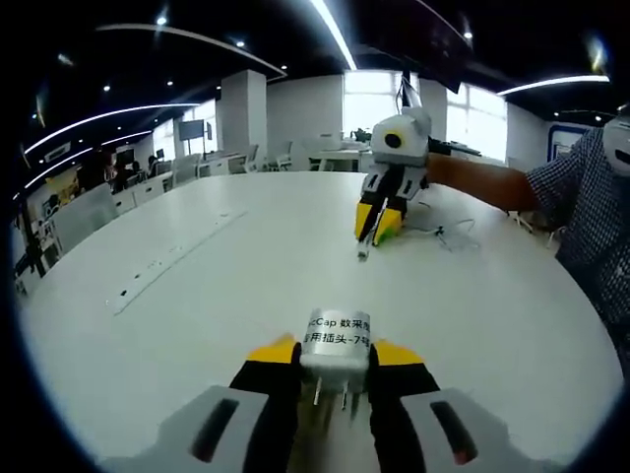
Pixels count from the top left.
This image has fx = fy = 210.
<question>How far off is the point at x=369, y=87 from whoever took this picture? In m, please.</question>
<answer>3.443</answer>
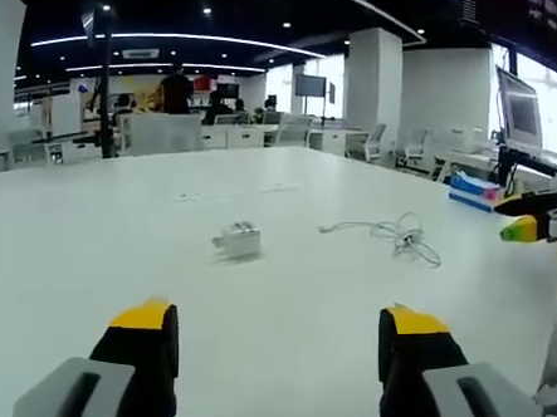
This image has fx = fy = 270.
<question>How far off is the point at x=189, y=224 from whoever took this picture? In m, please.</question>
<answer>0.397</answer>
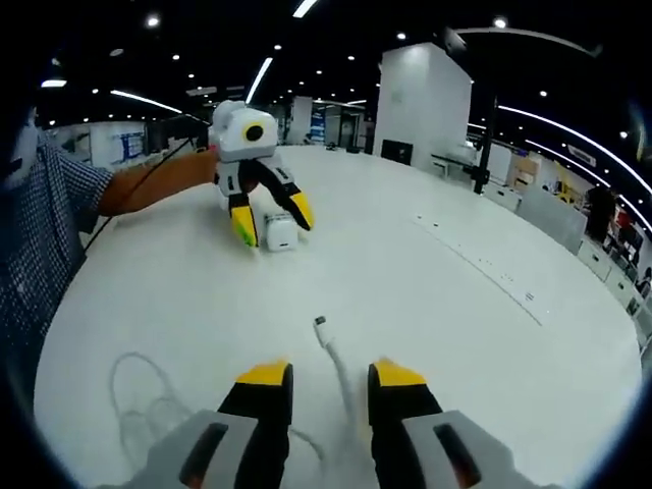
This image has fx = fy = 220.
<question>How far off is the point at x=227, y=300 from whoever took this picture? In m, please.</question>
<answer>0.167</answer>
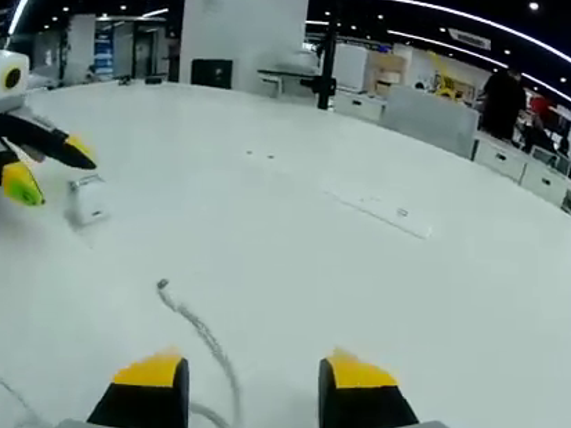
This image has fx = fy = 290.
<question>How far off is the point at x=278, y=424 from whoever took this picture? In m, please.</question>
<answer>0.110</answer>
